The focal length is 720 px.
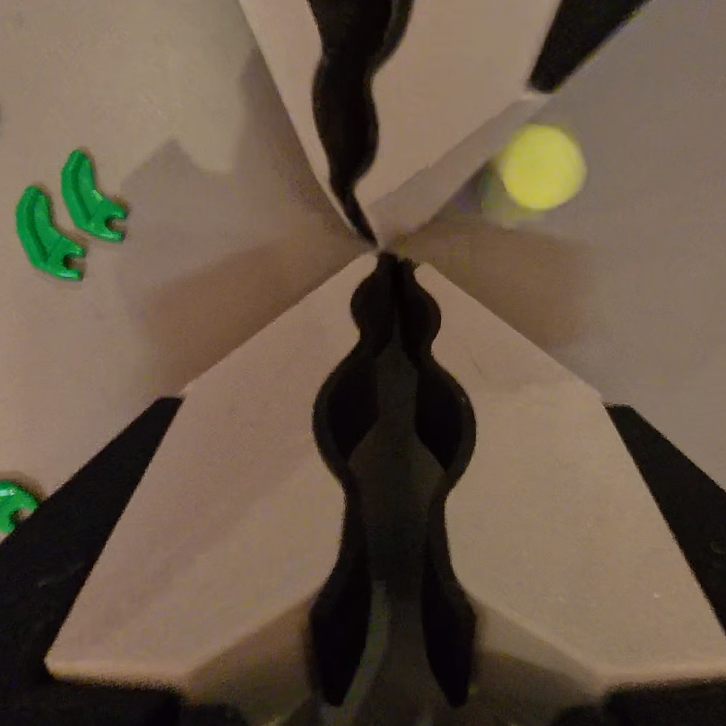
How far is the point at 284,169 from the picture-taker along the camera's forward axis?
152 mm

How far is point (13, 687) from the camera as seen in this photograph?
66 millimetres

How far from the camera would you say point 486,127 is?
99 millimetres

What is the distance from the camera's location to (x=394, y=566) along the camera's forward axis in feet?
0.467

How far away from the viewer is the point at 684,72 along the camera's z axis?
18.1 cm

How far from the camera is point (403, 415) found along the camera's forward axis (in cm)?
14.9

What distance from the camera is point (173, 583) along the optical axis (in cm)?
7.4

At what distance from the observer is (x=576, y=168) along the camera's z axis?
15.0 cm

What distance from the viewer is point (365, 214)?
131 millimetres
